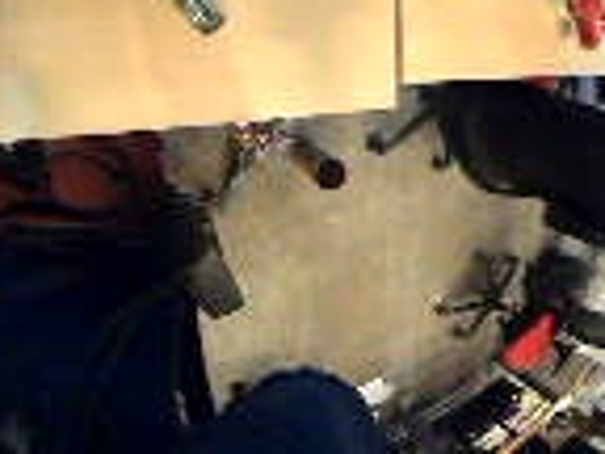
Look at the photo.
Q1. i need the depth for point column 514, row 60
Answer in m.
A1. 0.42

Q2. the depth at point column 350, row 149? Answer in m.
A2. 1.41

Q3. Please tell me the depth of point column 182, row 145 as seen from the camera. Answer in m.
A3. 1.22

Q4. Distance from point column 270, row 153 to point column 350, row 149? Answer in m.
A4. 0.36

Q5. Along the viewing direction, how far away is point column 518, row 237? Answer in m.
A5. 2.09

